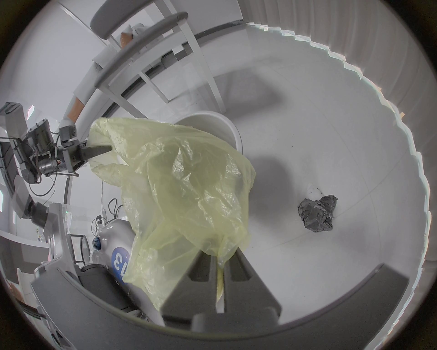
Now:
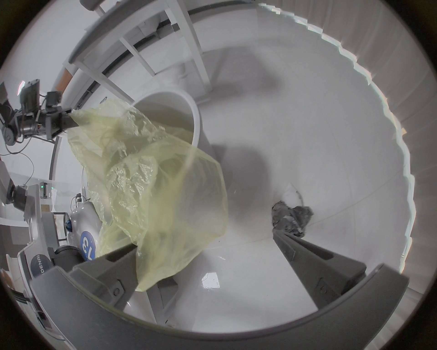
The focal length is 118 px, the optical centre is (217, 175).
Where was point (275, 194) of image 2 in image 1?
[299, 195]
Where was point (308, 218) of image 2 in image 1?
[335, 203]
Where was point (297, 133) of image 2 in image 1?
[307, 138]
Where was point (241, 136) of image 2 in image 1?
[259, 149]
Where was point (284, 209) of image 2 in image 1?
[311, 203]
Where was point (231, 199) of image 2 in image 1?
[260, 206]
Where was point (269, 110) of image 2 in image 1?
[279, 122]
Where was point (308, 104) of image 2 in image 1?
[311, 111]
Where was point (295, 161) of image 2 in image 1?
[310, 163]
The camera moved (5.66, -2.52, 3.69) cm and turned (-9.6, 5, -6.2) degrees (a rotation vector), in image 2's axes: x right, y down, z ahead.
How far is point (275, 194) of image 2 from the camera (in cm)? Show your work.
Match in image 1: (299, 195)
Lens distortion: too large to triangulate
Depth by eye ~ 33.5 cm
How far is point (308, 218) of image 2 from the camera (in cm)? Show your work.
Match in image 1: (335, 203)
Lens distortion: too large to triangulate
Depth by eye ~ 16.7 cm
